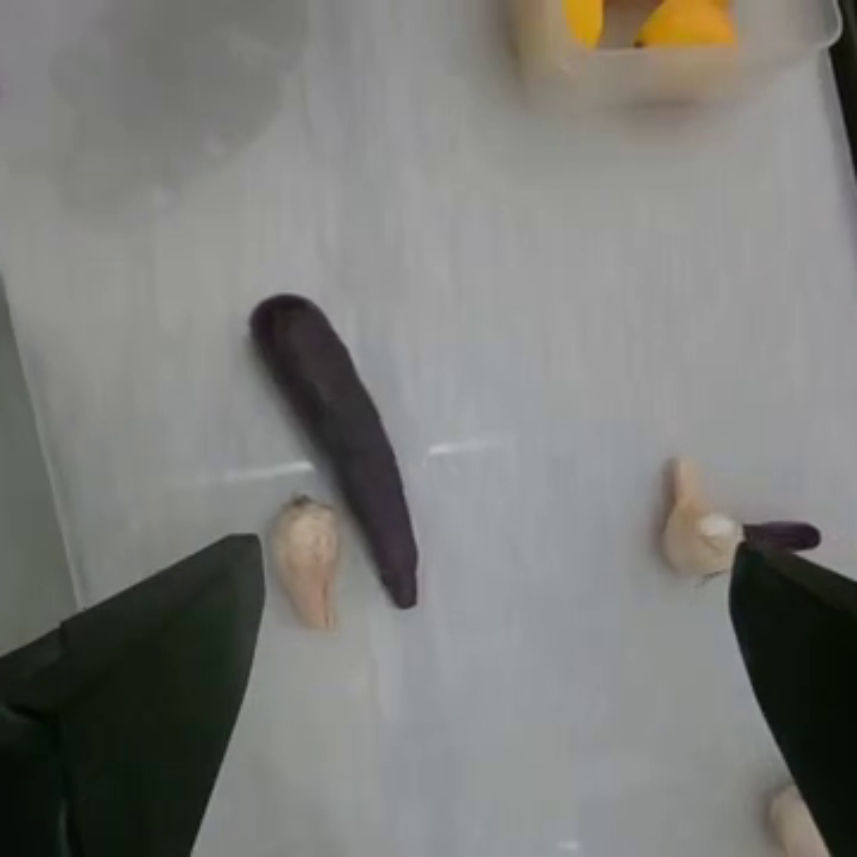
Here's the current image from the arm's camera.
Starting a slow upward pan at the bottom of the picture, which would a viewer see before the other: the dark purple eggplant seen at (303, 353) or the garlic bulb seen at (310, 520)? The garlic bulb.
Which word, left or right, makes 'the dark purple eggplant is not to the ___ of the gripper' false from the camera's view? Left.
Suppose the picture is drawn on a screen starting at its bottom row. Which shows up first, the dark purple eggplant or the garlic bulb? The garlic bulb.
